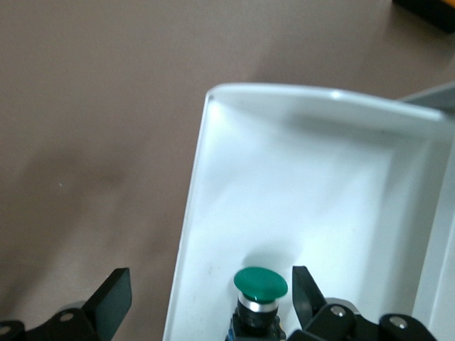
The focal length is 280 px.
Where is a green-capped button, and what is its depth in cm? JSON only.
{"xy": [261, 284], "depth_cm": 18.7}
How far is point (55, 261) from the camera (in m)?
0.29
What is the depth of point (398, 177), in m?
0.21
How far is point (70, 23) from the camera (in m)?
0.27
